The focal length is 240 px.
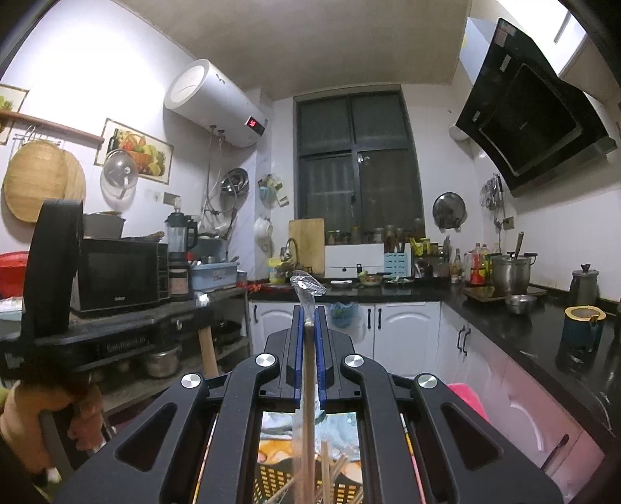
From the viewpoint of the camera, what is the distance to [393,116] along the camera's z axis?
1964mm

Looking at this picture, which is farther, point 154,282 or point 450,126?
point 450,126

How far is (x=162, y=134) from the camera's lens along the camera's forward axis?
4.028 ft

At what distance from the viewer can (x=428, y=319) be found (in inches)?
49.49

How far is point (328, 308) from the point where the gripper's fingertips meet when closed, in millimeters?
1303

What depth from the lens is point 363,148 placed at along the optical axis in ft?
6.762

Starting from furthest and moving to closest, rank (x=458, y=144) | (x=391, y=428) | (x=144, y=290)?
(x=458, y=144) > (x=144, y=290) > (x=391, y=428)

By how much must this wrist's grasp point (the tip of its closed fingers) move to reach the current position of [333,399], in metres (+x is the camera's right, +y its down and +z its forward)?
(0.007, 0.008, -0.066)

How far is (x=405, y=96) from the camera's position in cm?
182.4

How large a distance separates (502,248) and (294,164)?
1.909 metres

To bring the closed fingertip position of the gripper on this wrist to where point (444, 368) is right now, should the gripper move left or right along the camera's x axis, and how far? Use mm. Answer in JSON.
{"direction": "right", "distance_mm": 742}

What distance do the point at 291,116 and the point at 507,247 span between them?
7.399 feet

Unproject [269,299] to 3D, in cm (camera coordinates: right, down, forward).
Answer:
(-26.2, 29.5, 156.0)

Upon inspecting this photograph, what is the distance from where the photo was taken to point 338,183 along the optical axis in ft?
7.156

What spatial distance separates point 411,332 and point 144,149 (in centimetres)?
199.2

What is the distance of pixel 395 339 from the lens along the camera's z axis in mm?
1317

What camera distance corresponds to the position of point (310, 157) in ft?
7.375

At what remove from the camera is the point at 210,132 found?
1539mm

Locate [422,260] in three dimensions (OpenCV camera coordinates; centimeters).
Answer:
(88.8, 4.5, 171.1)

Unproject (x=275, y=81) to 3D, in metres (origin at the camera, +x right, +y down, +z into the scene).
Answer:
(-0.335, -1.760, 1.929)

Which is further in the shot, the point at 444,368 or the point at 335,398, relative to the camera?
the point at 444,368

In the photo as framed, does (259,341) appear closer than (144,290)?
No

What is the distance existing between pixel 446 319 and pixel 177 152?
201.4 centimetres

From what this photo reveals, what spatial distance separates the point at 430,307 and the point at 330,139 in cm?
179.8

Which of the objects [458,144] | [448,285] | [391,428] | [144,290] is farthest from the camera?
[458,144]

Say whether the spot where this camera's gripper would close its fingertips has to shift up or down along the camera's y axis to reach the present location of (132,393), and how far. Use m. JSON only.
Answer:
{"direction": "down", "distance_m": 0.552}

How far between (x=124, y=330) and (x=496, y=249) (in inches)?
76.06
